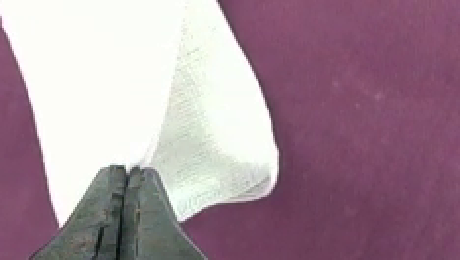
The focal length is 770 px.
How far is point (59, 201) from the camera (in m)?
0.189
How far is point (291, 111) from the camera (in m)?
0.179
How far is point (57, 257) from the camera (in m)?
0.100
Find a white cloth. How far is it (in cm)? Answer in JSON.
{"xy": [136, 75], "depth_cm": 17.5}
